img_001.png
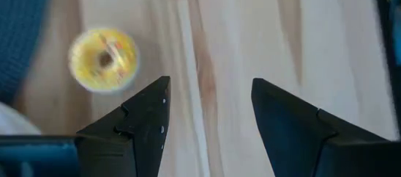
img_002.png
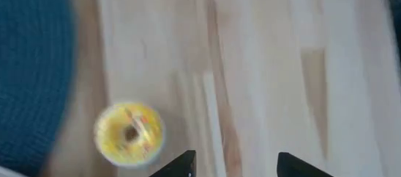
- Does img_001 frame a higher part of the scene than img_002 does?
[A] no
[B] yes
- [A]
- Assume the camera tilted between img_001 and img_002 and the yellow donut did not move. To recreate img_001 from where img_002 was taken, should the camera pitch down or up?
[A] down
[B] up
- [A]
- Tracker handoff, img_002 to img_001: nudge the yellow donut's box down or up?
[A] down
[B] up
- [B]
